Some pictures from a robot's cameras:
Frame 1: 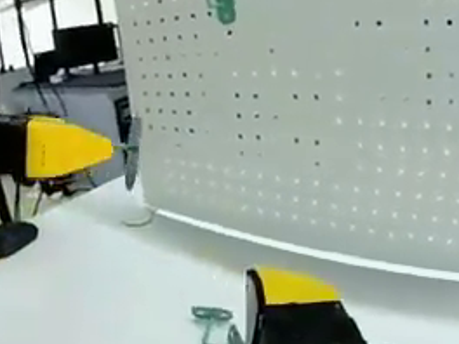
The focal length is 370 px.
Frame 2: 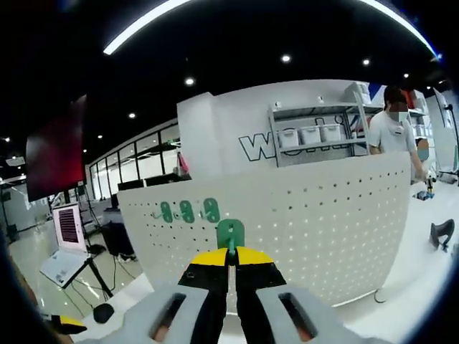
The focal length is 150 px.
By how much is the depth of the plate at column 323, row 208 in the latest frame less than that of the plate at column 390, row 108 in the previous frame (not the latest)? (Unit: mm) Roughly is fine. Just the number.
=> 155
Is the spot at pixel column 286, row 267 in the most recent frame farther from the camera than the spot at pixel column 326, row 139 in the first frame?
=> no
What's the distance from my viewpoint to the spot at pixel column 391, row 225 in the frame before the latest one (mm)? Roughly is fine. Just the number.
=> 406
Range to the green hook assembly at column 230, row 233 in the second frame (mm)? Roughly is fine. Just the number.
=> 128
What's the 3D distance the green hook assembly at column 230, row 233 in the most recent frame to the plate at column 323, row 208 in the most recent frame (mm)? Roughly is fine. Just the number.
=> 165
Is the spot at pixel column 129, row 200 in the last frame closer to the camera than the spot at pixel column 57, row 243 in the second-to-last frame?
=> yes
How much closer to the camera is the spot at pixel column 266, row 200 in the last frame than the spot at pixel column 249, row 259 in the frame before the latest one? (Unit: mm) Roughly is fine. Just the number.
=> 251
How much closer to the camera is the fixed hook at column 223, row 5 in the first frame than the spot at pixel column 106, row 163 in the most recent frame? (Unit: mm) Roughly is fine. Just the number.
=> 3979
